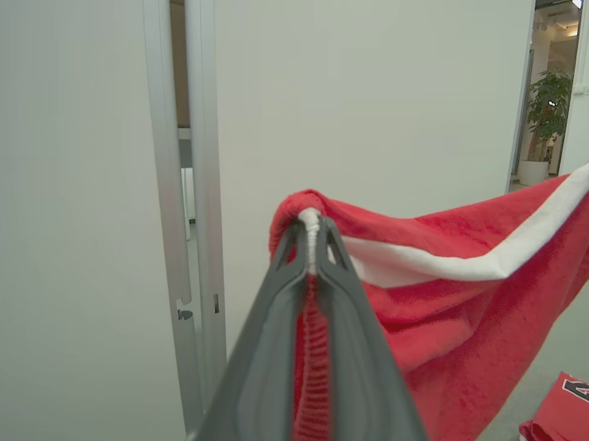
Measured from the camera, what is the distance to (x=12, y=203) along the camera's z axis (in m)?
0.338

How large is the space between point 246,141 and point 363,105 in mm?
249

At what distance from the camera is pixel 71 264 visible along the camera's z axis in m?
0.383

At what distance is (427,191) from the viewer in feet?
2.370

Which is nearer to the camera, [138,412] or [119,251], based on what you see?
[119,251]

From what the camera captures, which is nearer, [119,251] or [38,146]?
[38,146]

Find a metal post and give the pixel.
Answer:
(178,184)

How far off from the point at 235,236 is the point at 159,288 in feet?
0.439

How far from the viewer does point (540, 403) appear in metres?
0.438

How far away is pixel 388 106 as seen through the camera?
0.593 meters

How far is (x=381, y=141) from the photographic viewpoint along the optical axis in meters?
0.604

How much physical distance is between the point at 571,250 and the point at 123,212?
47.4cm

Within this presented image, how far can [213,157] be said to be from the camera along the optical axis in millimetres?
437

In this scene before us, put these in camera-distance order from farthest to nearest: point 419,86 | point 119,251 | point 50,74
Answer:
point 419,86
point 119,251
point 50,74

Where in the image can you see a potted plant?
(546, 116)

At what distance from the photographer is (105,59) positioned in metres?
0.350

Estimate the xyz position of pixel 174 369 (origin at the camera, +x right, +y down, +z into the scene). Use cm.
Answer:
(-19.3, 24.3, 49.2)

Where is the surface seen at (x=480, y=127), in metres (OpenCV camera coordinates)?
(0.507, -0.255, 0.781)

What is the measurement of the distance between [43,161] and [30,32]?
0.141m
